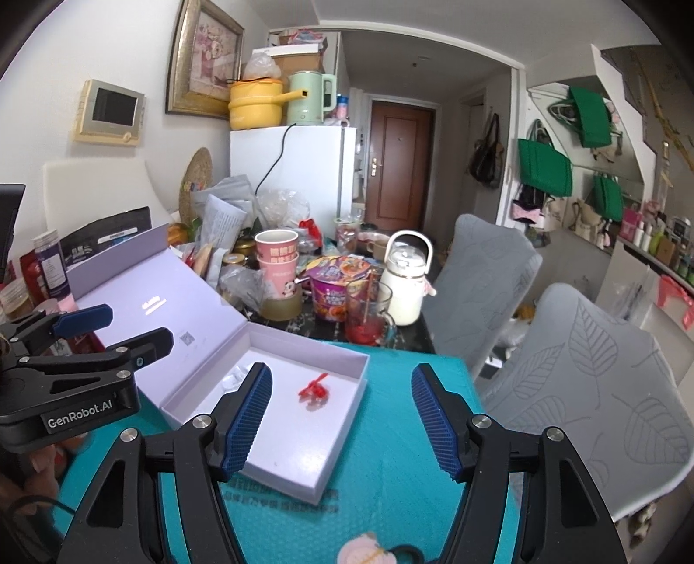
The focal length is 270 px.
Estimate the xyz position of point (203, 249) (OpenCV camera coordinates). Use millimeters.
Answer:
(-300, -71, 504)

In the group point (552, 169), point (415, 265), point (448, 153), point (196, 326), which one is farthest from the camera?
point (448, 153)

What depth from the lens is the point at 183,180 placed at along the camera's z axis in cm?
56.3

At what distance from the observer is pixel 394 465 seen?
0.924ft

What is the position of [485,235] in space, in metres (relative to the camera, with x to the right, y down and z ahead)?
(0.454, -0.157, 0.795)

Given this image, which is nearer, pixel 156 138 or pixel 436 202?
pixel 156 138

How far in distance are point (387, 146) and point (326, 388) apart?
12.495 ft

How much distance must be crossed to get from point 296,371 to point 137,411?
1.163 ft

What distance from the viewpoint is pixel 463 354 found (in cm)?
67.6

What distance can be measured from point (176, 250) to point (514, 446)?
2.052 ft

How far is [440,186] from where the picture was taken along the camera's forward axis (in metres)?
3.328

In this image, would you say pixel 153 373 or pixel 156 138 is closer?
pixel 153 373

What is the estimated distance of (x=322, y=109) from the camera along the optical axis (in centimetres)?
93.2

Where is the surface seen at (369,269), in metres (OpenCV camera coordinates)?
(0.048, -0.027, 0.570)

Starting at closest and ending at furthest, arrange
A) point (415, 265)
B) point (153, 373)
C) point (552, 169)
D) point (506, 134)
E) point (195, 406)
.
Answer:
1. point (153, 373)
2. point (195, 406)
3. point (415, 265)
4. point (552, 169)
5. point (506, 134)

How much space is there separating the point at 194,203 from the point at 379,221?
354.4 centimetres

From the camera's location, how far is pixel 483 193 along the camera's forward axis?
6.613 ft

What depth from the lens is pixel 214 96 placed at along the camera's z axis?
0.744 metres

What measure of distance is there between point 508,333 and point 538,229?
2.582 feet

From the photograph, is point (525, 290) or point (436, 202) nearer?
point (525, 290)

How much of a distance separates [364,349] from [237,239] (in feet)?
1.396

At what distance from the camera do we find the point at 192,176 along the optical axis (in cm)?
61.2

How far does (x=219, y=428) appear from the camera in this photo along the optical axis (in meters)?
0.071
